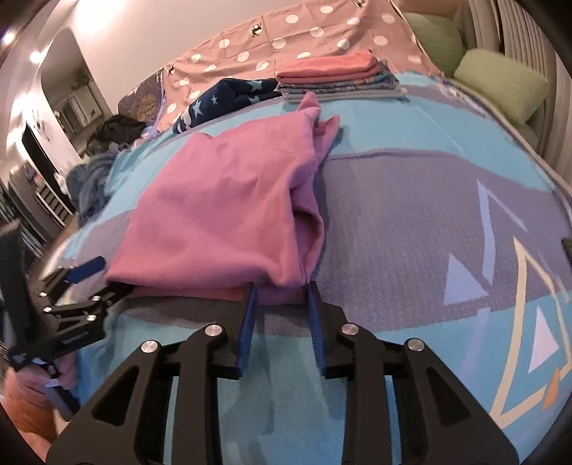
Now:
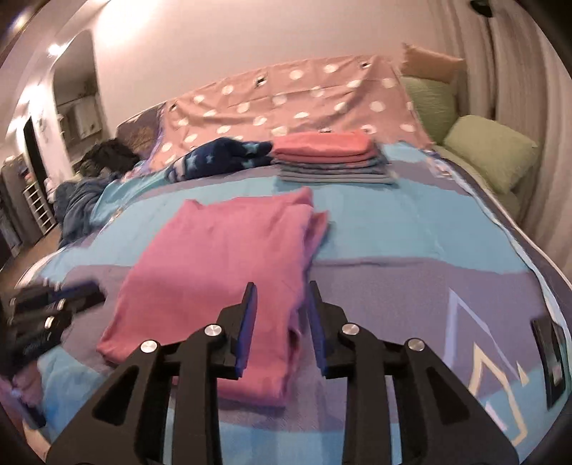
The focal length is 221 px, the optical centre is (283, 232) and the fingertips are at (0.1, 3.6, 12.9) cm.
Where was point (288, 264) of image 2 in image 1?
[301, 158]
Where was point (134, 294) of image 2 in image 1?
[145, 215]
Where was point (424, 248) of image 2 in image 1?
[442, 144]
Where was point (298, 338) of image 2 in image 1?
[318, 222]
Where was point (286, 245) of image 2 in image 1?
[298, 145]
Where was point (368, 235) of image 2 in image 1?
[382, 133]
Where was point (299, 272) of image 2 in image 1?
[312, 165]
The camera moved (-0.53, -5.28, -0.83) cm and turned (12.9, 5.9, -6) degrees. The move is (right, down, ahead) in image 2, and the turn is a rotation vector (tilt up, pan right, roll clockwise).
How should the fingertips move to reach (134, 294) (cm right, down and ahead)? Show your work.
Same point in image 1: (145, 215)
Lens distortion: too large to triangulate
Depth by eye ≈ 19.3 cm
Right of the camera ≈ -16.2 cm
Down from the camera ≈ 6.7 cm
Offset = (right, down, depth) - fingertips = (-16.2, 6.7, 19.3) - (0.1, 3.6, 12.9) = (-16.3, 3.1, 6.4) cm
If I closed now, would that point be between the fingertips? no
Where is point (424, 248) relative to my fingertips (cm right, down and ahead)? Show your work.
Same point in image 1: (442, 144)
Lens distortion: too large to triangulate
Depth by eye ≈ 22.7 cm
Right of the camera ≈ 17.1 cm
Down from the camera ≈ 1.9 cm
Offset = (right, down, depth) - fingertips = (17.1, 1.9, 22.7) - (0.1, 3.6, 12.9) = (17.0, -1.7, 9.8) cm
If I closed now, would that point be between the fingertips? no
